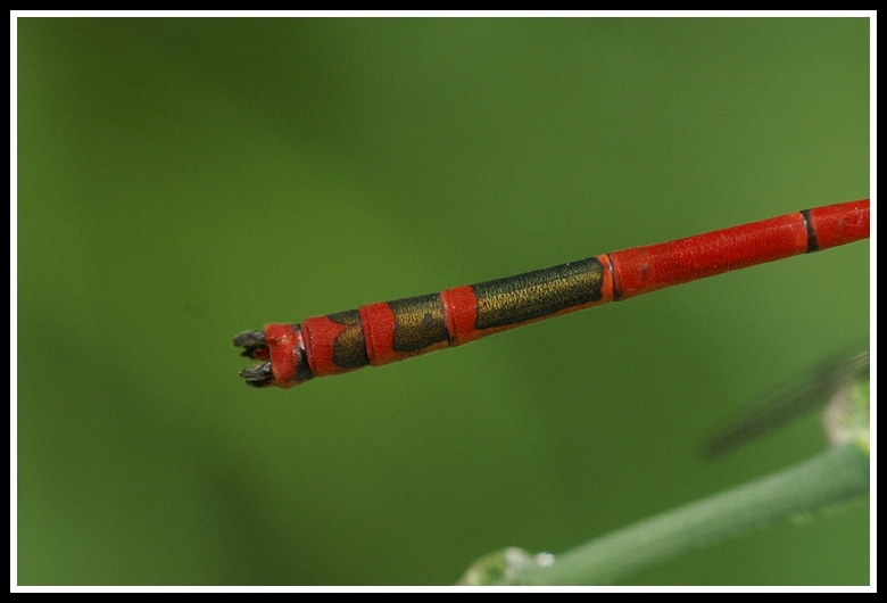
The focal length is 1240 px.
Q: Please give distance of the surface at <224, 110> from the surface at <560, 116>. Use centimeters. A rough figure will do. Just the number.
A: 1
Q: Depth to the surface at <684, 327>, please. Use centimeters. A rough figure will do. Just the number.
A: 4
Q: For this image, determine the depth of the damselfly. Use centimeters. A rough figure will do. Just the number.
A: 3
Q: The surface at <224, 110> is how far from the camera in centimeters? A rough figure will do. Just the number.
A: 4
